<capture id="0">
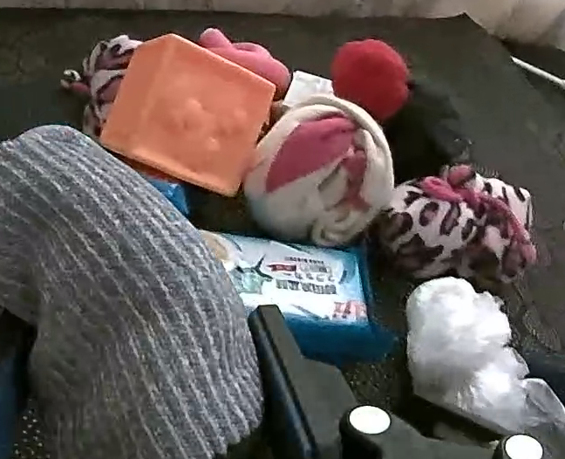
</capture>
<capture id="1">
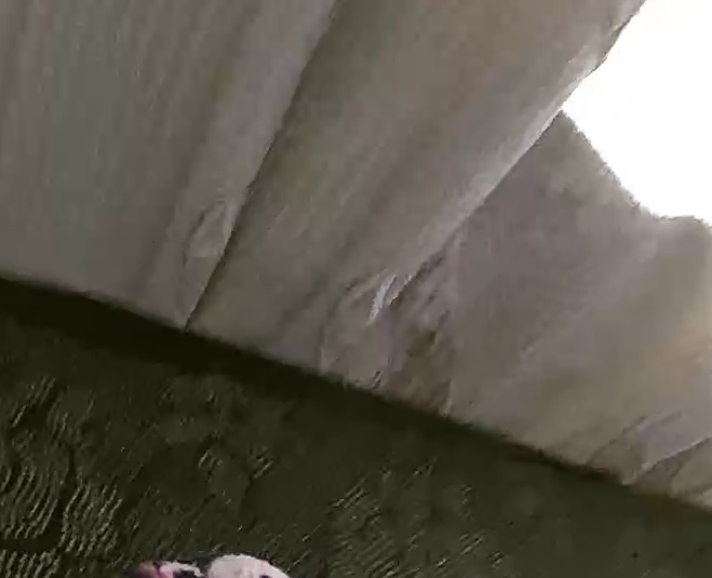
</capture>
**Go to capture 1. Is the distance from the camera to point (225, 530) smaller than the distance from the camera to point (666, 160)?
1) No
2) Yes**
2) Yes

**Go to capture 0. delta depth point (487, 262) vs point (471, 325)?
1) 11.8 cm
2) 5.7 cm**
2) 5.7 cm

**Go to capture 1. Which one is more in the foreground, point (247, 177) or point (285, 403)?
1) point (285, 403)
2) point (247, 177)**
2) point (247, 177)

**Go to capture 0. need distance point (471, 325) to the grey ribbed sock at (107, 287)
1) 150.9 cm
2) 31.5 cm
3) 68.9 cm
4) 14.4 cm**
4) 14.4 cm

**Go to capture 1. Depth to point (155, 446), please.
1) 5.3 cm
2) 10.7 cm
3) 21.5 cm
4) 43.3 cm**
3) 21.5 cm

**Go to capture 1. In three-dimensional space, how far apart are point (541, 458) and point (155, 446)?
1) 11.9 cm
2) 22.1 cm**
2) 22.1 cm

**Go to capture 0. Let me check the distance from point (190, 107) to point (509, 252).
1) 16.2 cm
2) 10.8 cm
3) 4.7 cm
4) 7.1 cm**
1) 16.2 cm

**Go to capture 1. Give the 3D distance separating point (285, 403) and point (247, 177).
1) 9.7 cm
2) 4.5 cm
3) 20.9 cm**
1) 9.7 cm

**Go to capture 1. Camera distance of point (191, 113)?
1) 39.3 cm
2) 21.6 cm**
2) 21.6 cm

